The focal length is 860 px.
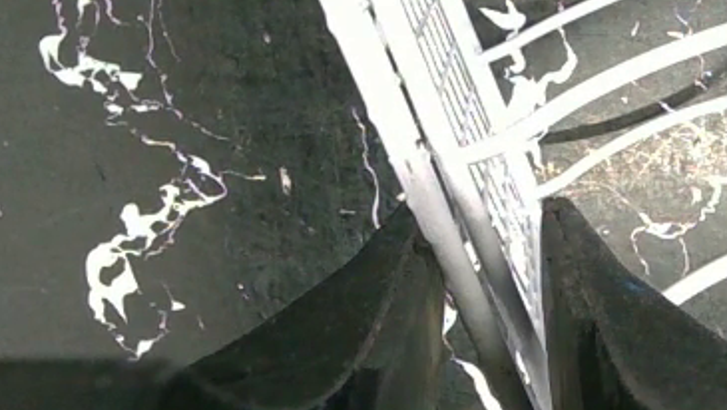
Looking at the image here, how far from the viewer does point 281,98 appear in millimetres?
268

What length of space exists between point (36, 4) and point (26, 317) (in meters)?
0.10

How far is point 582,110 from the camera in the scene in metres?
0.26

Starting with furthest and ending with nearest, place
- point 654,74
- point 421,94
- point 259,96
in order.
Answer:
point 259,96
point 654,74
point 421,94

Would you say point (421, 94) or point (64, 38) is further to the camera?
point (64, 38)

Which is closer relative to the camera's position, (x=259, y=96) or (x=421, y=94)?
(x=421, y=94)

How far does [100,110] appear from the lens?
0.911ft

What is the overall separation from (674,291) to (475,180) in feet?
0.57

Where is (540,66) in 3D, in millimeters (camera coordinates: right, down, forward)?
(54, -42, 253)

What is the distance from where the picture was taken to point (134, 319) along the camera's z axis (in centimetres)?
30.0

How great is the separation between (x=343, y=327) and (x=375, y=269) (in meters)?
0.02

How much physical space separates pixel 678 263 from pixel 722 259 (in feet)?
0.05

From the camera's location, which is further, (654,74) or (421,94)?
(654,74)

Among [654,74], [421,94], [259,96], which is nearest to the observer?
[421,94]

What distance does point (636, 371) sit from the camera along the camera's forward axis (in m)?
0.07

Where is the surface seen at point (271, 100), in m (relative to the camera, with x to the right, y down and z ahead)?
(-0.027, -0.032, 0.269)

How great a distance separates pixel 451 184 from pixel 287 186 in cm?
16.2

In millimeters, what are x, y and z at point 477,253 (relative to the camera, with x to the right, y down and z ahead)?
(16, 7, 121)

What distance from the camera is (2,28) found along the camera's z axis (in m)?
0.27

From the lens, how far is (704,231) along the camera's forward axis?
26.2 centimetres

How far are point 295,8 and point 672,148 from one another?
0.12 m

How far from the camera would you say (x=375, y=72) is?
0.11 metres

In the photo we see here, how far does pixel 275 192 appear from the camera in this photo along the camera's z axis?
0.913 feet
